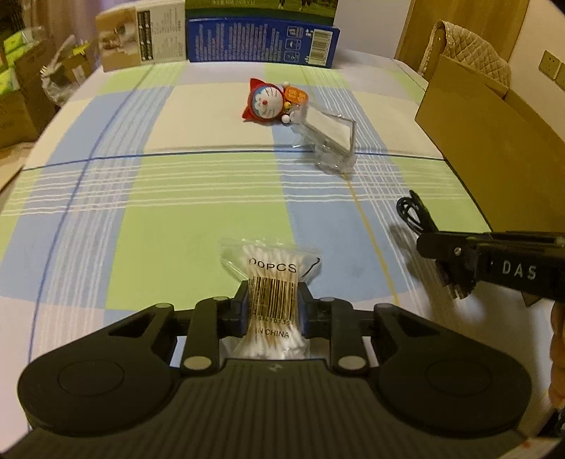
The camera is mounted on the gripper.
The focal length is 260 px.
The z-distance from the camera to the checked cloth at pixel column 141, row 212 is 8 in.
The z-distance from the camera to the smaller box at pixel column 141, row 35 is 14 in.
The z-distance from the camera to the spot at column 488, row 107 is 9 in.
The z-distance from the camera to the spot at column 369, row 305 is 7 in.
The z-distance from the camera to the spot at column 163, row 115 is 12 in.
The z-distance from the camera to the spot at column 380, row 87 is 17 in.
